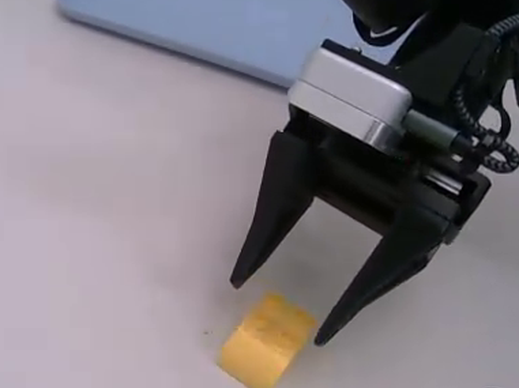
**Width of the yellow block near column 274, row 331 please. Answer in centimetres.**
3.0 centimeters.

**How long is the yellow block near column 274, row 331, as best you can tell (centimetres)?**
4.8 centimeters.

